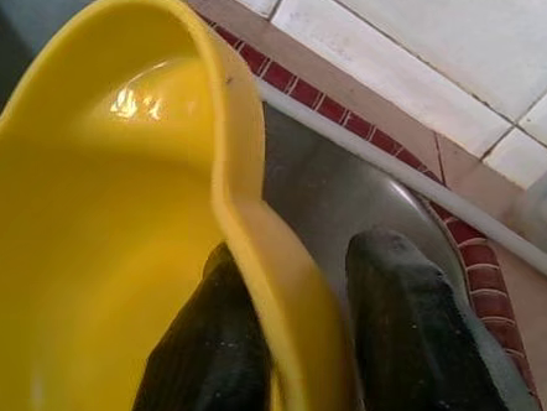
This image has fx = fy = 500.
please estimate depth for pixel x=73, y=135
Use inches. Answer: 4 inches.
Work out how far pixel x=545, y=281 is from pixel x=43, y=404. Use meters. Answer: Roughly 0.28 meters in a straight line.
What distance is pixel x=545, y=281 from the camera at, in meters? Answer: I'd say 0.30 meters.
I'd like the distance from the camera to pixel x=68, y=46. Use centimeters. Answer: 10 centimeters from the camera.
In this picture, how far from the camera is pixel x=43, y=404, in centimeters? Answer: About 14 centimeters from the camera.
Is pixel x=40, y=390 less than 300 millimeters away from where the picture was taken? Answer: Yes.
